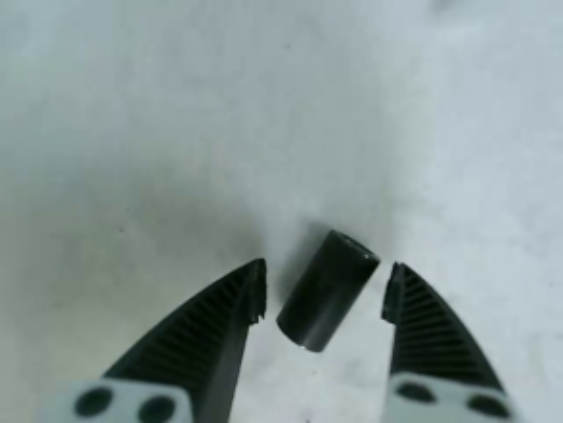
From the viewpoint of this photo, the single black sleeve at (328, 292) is 11.9 cm away.
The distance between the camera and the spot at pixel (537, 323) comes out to 14.0 cm.
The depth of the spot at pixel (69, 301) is 12.6 cm.
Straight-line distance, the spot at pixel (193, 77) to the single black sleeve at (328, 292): 7.4 cm.
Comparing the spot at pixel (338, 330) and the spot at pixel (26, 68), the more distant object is the spot at pixel (338, 330).
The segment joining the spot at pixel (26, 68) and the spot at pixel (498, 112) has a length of 13.9 cm.
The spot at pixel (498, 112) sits 12.3 cm from the camera.
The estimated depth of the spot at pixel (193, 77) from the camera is 11.5 cm.
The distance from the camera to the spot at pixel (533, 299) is 13.9 cm.
